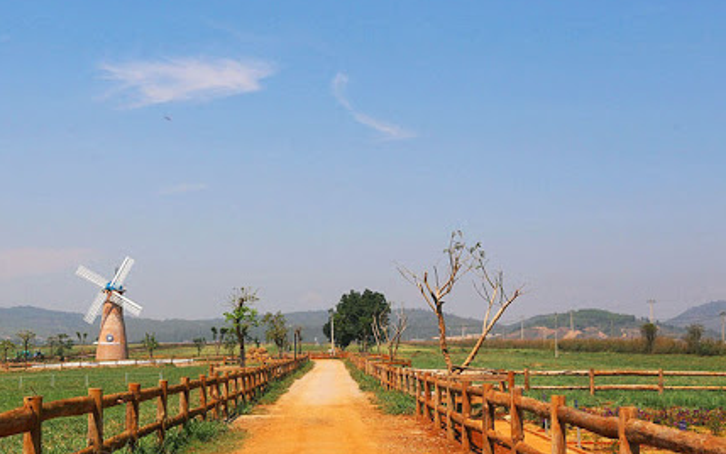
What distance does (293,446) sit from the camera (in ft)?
55.0

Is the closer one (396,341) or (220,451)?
(220,451)

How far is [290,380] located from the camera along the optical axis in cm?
4606

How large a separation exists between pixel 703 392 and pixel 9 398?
30.9 metres

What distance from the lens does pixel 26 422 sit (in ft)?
29.5

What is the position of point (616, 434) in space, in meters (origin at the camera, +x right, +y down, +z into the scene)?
(2.51, 2.07, 8.59)

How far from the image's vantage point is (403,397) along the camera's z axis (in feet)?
89.6

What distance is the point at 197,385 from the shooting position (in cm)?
1960

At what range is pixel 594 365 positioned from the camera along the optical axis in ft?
231

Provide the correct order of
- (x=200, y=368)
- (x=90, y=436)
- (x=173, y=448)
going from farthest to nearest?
(x=200, y=368)
(x=173, y=448)
(x=90, y=436)

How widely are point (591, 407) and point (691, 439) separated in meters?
19.1

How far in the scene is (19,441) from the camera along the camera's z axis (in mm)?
18884

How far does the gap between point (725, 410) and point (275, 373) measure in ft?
72.4

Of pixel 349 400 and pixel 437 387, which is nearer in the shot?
pixel 437 387

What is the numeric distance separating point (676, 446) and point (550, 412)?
3.28 meters

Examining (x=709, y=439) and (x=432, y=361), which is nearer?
(x=709, y=439)

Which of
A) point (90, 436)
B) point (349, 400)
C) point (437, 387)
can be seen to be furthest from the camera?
point (349, 400)

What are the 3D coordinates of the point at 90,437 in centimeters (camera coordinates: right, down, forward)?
(-385, 299, 1161)

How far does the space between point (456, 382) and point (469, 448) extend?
1790 millimetres

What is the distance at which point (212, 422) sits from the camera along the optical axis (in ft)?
63.6

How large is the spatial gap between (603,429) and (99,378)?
5572 centimetres

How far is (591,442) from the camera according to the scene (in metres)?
19.9

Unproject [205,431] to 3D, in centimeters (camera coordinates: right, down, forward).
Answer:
(-339, 440, 1787)
